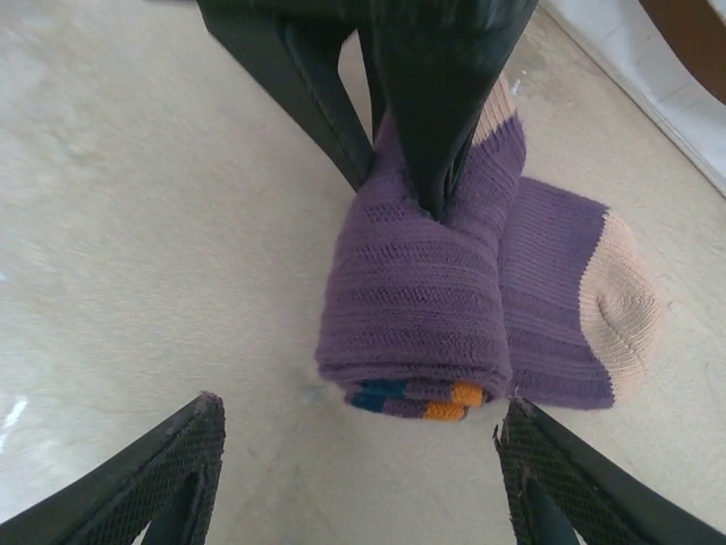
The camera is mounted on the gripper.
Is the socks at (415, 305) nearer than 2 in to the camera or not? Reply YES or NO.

NO

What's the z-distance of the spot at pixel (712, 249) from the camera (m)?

It's about 0.217 m away.

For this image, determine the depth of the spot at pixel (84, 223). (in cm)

About 13.1 cm.

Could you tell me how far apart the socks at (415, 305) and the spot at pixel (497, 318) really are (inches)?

Estimated: 1.0 in.

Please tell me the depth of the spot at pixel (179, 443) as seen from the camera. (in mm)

The depth is 74 mm.

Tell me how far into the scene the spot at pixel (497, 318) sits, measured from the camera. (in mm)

The depth is 121 mm.

